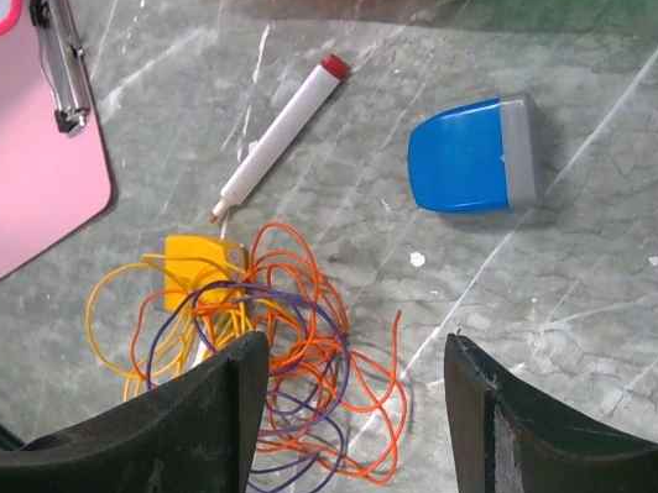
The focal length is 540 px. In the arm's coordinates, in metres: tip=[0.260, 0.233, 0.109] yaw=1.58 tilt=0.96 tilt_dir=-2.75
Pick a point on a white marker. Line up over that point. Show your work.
White marker: pixel (328, 75)
Where the gripper would land: (469, 320)
Offset right in the image ≈ -0.066 m
Offset up in the image ≈ 0.115 m
Image right, in the arm's axes = (cos(yaw), sin(yaw)) = (cos(1.58), sin(1.58)) = (-0.009, 1.000)
Image up, in the arm's axes = (-sin(yaw), cos(yaw)) = (-1.000, -0.009)
Move = offset right * image right + offset up * image up = -0.066 * (-0.009, 1.000) + 0.115 * (-1.000, -0.009) = (-0.114, -0.067) m
Target = tip + move = (0.260, 0.233) + (-0.114, -0.067) = (0.146, 0.166) m
Distance to move = sqrt((-0.114)^2 + (-0.067)^2) = 0.132 m
Lined up before the move (within 0.02 m)? 0.132 >= 0.02, so no
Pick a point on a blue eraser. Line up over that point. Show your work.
Blue eraser: pixel (473, 158)
Where the gripper would land: (469, 320)
Offset right in the image ≈ 0.009 m
Offset up in the image ≈ 0.066 m
Image right, in the arm's axes = (cos(yaw), sin(yaw)) = (cos(1.58), sin(1.58)) = (-0.009, 1.000)
Image up, in the arm's axes = (-sin(yaw), cos(yaw)) = (-1.000, -0.009)
Move = offset right * image right + offset up * image up = 0.009 * (-0.009, 1.000) + 0.066 * (-1.000, -0.009) = (-0.066, 0.008) m
Target = tip + move = (0.260, 0.233) + (-0.066, 0.008) = (0.194, 0.241) m
Distance to move = sqrt((-0.066)^2 + 0.008^2) = 0.066 m
Lined up before the move (within 0.02 m)? 0.066 >= 0.02, so no
